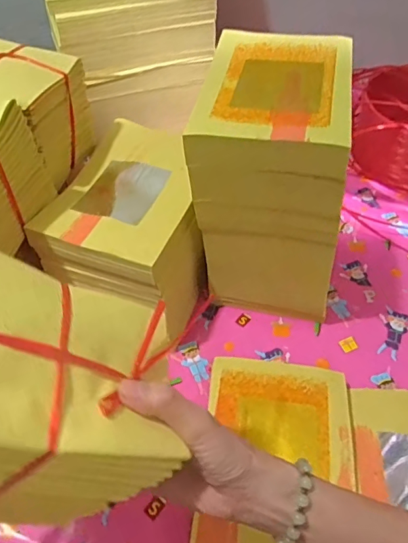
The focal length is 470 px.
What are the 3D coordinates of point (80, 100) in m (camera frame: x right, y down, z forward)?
(-0.157, -0.216, 0.590)

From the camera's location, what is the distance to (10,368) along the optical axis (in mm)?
248

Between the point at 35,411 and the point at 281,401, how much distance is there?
1.132 feet

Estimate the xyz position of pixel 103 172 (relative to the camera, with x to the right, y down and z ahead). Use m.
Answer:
(-0.132, -0.131, 0.616)

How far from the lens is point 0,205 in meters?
0.489

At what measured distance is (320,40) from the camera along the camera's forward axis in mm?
571

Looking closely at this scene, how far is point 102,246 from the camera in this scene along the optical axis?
0.518 m

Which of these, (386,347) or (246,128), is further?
(386,347)

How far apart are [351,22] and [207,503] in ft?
4.976

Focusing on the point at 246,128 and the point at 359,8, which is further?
the point at 359,8

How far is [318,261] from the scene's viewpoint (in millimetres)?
562

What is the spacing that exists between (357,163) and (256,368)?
1.569 ft

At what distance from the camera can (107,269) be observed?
0.530 m

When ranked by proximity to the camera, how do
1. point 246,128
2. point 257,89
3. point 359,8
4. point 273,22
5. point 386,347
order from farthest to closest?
1. point 273,22
2. point 359,8
3. point 386,347
4. point 257,89
5. point 246,128

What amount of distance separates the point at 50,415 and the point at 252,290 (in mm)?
402

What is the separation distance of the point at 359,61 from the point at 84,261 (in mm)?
1307

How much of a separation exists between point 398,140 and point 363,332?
33.9 cm

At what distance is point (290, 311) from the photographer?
0.638 metres

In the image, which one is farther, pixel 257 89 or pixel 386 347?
pixel 386 347

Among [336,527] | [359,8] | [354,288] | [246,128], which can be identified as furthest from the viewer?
[359,8]

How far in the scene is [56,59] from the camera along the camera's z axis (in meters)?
0.562

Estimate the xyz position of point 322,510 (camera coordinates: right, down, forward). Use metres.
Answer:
(0.079, 0.159, 0.309)

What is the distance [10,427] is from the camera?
230 millimetres
